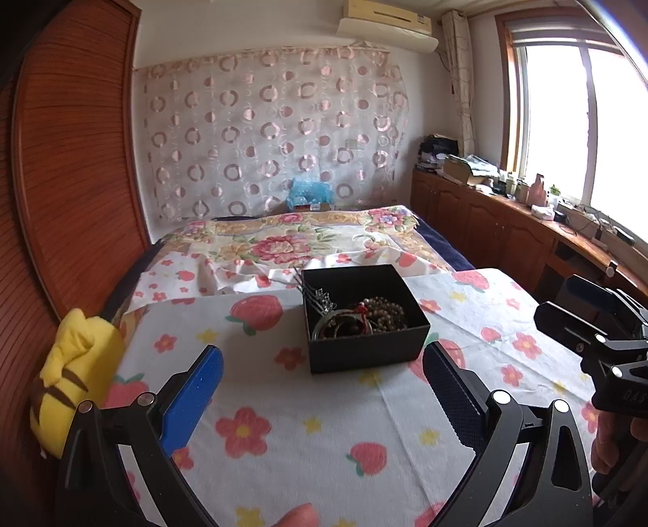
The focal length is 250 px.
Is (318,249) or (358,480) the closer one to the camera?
(358,480)

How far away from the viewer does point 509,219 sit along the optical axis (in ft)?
3.804

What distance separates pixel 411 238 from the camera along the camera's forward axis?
4.081 feet

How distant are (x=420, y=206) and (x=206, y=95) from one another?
6.948 ft

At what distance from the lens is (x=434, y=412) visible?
0.688 feet

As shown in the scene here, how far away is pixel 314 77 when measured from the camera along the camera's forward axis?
1549 millimetres

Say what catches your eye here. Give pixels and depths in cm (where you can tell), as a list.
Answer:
- strawberry-print cloth (324, 430): 20.2 cm
- beaded bracelet (385, 314)
- yellow plush toy (77, 385)
- black box (365, 320): 28.1 cm

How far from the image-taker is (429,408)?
0.704ft

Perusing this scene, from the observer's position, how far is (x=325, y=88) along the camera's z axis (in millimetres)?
1619

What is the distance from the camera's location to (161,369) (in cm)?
24.6

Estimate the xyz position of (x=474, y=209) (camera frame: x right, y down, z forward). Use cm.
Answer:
(104.4, -45.5, 145.7)

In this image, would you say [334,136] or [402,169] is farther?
[402,169]

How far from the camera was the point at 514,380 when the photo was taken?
0.224m

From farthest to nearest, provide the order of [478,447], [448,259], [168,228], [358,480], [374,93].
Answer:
[168,228] → [374,93] → [448,259] → [358,480] → [478,447]

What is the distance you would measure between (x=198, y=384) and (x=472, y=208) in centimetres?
183.7

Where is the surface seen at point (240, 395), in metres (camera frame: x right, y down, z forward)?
(-0.088, 0.127, 0.231)

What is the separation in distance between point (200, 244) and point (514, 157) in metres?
2.302

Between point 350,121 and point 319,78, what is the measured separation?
465 millimetres
